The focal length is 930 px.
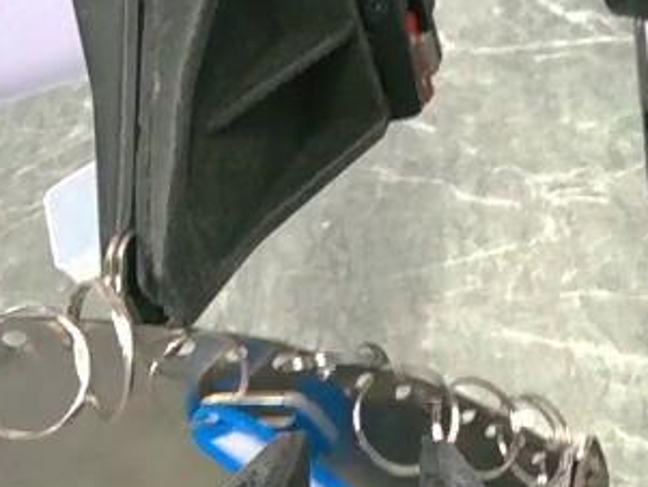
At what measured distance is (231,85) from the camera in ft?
0.60

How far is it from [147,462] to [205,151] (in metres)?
0.06

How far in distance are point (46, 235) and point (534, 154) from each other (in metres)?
0.40

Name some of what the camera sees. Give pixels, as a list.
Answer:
- keyring [80, 395]

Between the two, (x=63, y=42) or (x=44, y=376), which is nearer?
(x=44, y=376)

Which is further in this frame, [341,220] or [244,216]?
[341,220]

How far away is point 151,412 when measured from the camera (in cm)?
16.9

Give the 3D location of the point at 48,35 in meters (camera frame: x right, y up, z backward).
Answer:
(-0.264, 0.198, -0.951)

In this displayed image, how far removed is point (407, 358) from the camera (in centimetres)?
52.7

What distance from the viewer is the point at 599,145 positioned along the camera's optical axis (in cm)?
56.6

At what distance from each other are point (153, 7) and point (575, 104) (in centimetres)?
46.8

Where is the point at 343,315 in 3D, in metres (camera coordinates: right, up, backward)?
(0.013, -0.045, -0.570)

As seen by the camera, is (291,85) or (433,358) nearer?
(291,85)

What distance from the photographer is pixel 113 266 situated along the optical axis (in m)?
0.16

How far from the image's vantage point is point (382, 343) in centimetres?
54.2

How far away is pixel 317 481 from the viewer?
6.60 inches

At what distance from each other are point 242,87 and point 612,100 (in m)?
0.45

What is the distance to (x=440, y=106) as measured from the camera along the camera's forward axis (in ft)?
2.15
